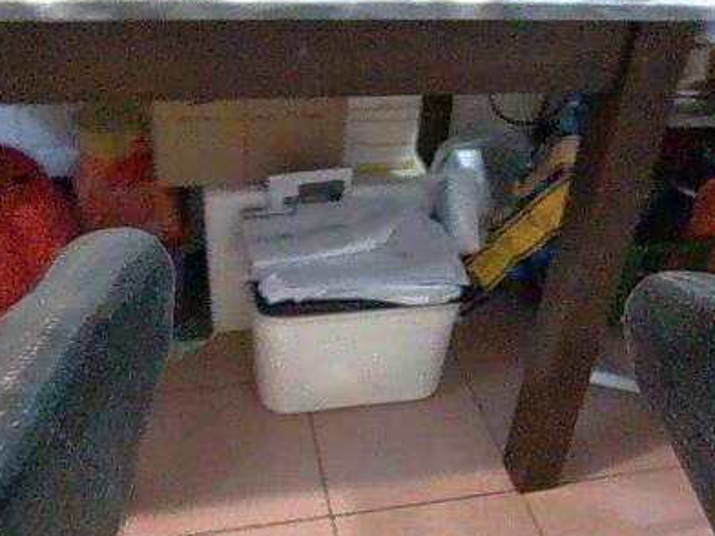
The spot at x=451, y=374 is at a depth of one hundred twenty-six centimetres.
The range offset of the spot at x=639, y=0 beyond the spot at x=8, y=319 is fifty-six centimetres.
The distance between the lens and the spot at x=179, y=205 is one hundred twenty-one centimetres.
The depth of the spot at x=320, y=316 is one hundred three centimetres.
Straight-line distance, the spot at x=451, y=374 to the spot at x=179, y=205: fifty-three centimetres.
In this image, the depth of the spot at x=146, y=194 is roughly one hundred sixteen centimetres.
